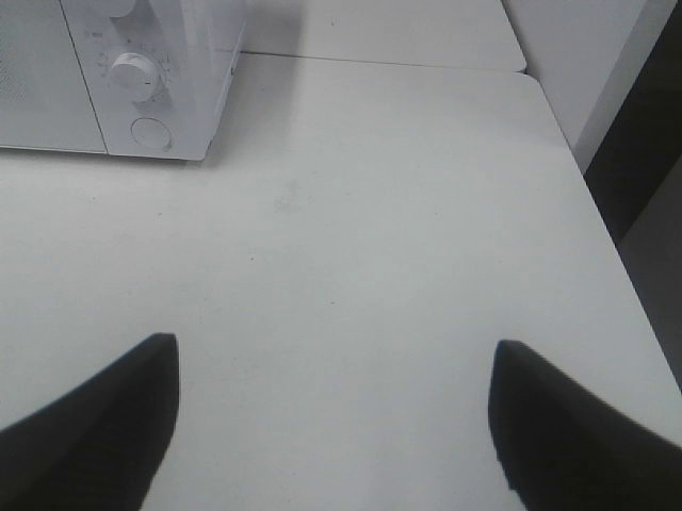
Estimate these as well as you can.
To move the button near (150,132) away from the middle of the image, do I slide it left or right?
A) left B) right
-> A) left
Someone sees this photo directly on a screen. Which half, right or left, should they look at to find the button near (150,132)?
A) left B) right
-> A) left
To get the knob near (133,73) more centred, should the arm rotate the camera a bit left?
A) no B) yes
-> B) yes
